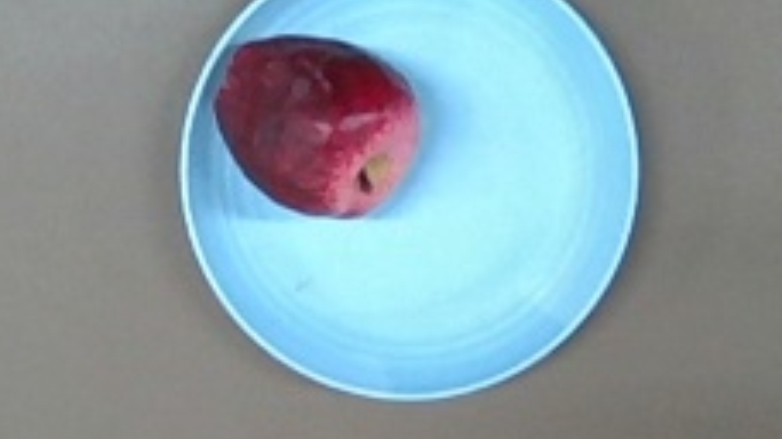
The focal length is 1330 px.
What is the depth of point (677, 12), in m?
0.584
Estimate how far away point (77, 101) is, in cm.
60.1
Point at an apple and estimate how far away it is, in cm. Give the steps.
Position in the image: (317, 114)
Edges: (217, 91), (412, 156)
Apparent span = √((412 - 217)² + (156 - 91)²) = 206 px
Actual span ≈ 8.3 cm
Depth = focal length · actual span / apparent span = 1330 · 8.3 / 206 = 53.6 cm
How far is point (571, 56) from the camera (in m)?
0.573
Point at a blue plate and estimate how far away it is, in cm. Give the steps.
Position in the image: (430, 300)
Edges: (183, 171), (636, 171)
Apparent span = 636 - 183 = 453 px
Actual span ≈ 19.7 cm
Depth = focal length · actual span / apparent span = 1330 · 19.7 / 453 = 57.8 cm
